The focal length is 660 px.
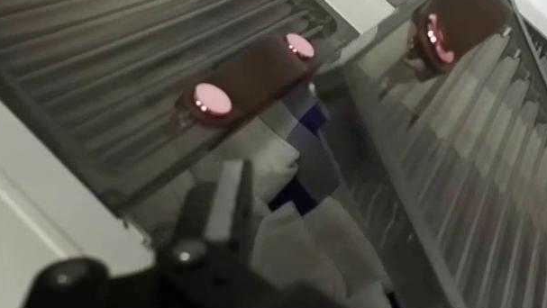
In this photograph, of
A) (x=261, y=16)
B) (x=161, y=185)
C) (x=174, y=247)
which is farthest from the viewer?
(x=261, y=16)

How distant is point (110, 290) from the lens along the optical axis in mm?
113

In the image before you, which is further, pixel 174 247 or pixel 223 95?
pixel 223 95

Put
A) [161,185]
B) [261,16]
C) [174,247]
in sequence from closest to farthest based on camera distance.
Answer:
1. [174,247]
2. [161,185]
3. [261,16]

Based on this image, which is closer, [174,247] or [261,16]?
[174,247]

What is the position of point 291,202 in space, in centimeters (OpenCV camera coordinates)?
(1.1, 2.9, 41.1)

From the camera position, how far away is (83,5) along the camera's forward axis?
0.248m

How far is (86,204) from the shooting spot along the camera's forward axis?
0.588ft

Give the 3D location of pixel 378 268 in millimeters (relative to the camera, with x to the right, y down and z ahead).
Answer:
(62, 67, 391)

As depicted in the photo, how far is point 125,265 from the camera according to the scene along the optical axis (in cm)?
17.4

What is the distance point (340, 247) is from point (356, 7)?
0.144 metres

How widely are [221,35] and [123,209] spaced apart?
0.117m

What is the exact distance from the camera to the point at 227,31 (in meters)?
0.289

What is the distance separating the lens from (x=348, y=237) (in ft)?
1.313

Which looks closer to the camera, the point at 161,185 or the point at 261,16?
the point at 161,185

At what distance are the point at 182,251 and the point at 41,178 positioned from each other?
0.250ft

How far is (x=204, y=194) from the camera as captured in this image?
0.143 m

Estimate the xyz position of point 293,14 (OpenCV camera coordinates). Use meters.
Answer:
(0.010, -0.070, 0.329)

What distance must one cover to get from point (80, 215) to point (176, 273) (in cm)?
7.1

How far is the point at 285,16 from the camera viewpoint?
32.4 cm

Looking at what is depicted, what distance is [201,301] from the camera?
0.107 m
